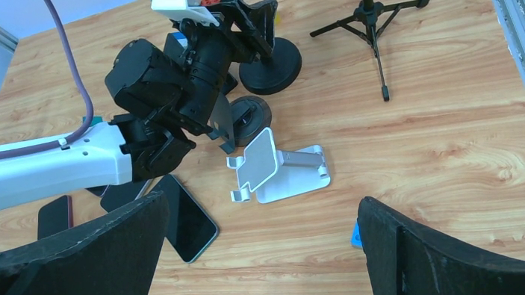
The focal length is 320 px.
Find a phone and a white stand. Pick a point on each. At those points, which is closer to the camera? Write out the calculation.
Phone: pixel (192, 228), depth ≈ 48.4 cm
White stand: pixel (271, 166), depth ≈ 38.3 cm
Comparison: 38.3 < 48.4
Closer to the camera: white stand
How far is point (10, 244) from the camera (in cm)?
60.6
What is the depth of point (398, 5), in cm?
48.3
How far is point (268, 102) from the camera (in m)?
0.537
